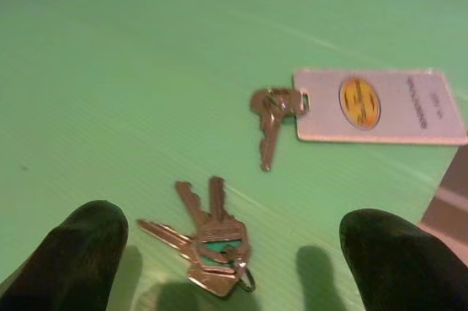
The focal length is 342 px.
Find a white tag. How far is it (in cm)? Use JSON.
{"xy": [375, 106], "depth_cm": 19.2}
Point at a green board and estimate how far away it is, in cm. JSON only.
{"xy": [64, 87], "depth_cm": 22.7}
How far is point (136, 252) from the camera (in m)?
0.160
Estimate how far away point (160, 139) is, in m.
0.195
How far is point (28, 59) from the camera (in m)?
0.246
